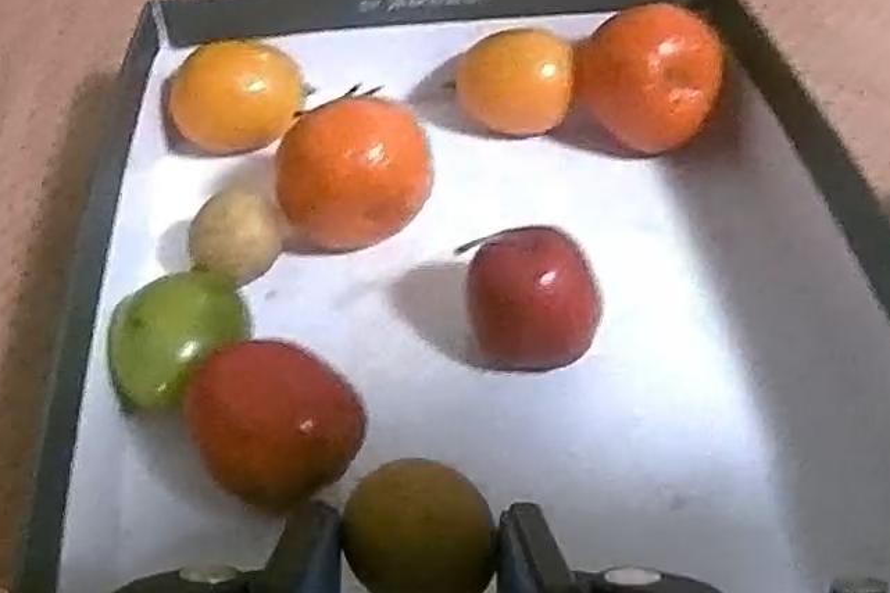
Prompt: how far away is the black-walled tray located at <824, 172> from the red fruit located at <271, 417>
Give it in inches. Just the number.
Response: 5.6

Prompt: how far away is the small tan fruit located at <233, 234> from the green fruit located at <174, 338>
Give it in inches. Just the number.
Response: 1.6

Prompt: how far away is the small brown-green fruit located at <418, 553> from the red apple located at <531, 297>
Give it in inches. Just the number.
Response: 3.4

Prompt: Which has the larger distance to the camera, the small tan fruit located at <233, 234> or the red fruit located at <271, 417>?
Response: small tan fruit

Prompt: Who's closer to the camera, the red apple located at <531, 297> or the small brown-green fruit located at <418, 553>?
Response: small brown-green fruit

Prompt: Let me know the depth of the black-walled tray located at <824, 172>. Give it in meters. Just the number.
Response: 0.237

